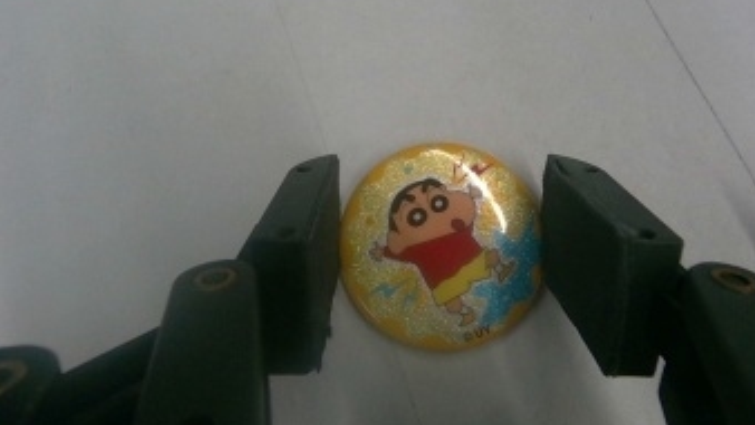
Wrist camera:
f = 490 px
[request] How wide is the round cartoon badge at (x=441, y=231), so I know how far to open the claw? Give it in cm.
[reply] I'd say 3.6 centimeters.
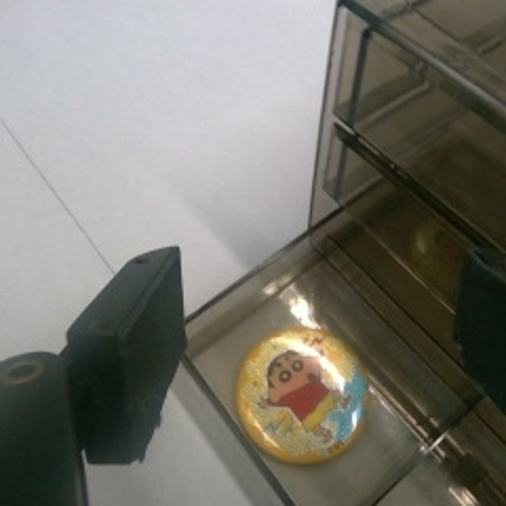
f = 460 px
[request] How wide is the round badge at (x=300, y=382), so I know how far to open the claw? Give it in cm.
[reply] I'd say 4.2 centimeters.
